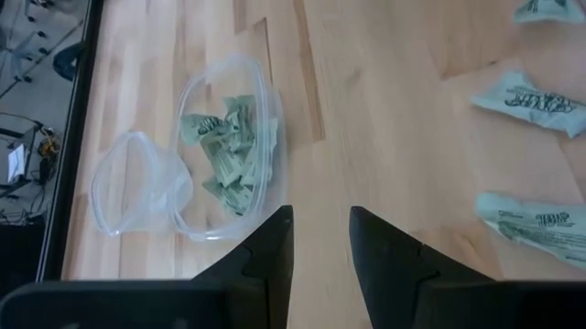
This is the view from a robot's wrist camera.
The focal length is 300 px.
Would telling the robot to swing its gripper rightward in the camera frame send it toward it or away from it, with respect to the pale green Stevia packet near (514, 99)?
toward it
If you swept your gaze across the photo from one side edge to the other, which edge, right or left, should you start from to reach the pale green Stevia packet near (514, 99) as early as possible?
right
